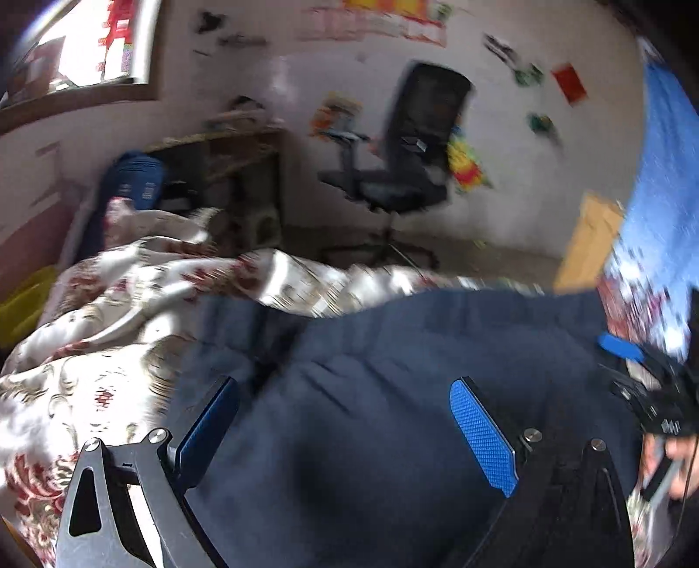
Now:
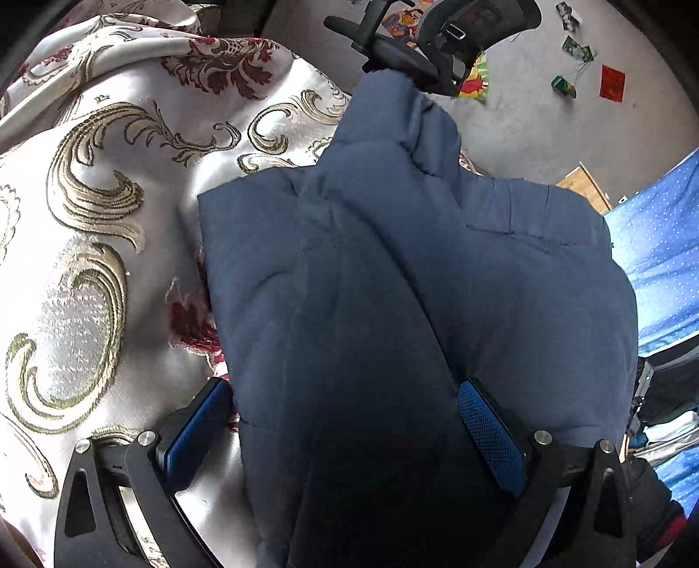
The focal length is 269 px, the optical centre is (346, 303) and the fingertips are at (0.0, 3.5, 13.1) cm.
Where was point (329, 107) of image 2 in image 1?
[301, 294]
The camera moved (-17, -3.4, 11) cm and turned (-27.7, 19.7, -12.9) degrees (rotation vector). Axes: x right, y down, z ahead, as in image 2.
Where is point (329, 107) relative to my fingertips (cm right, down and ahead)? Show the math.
Match in image 1: (301, 294)
Lens distortion: significant, but it mostly cancels in the depth
Corrected for the turn = (301, 294) rotated by (27.7, -19.7, 12.9) degrees = (199, 110)
Disparity in x = 199 − 329 = -130 px
Pixels from centre = 199 − 346 = -147 px
Depth = (focal length × move right − pixels from centre × move ahead) / disparity = (269 × (-17) − (-147) × 11) / (-130) = (-4573 − (-1617)) / (-130) = -2956 / (-130) = 22.7 cm
Right of the camera ≈ -1.7 cm
Down from the camera ≈ -20.6 cm
Offset = (right, down, depth) − fingertips = (-1.7, -20.6, 22.7) − (0.0, 3.5, 13.1) = (-1.7, -24.1, 9.6) cm
Between the fingers? no
